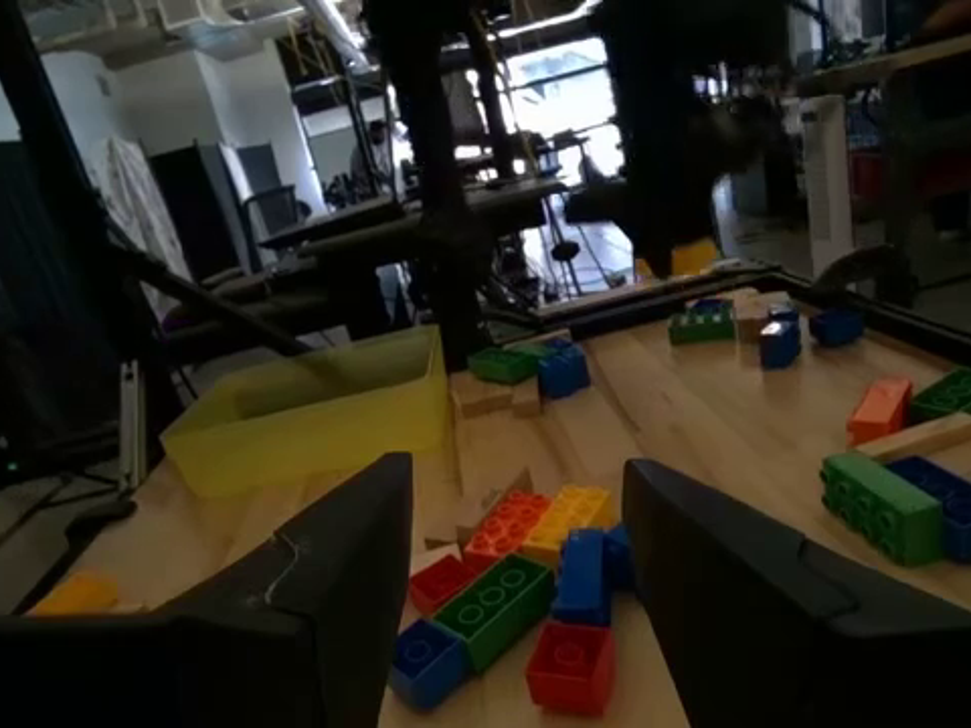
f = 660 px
Is the orange brick at column 876, row 417 left or right of the fingertips from this viewpoint?
=> right
Going by the photo, to move the orange brick at column 876, row 417 to where the green brick at column 500, row 607 is, would you go right or left?
=> left
Which way, right or left, must a person slide the yellow block at column 581, row 508 in this image to put it in line with the gripper?
=> left
Direction in the image for moving the orange brick at column 876, row 417 to the green brick at column 500, row 607? Answer up or down.
=> down
After a forward step of 30 cm, would the gripper's fingertips sit short of the green brick at column 500, row 607?
=> no
